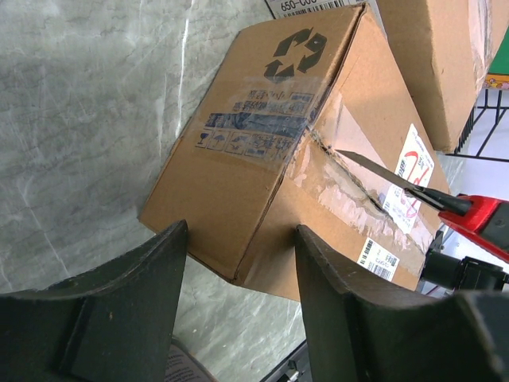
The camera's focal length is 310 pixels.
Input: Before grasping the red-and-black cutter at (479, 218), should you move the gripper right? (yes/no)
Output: yes
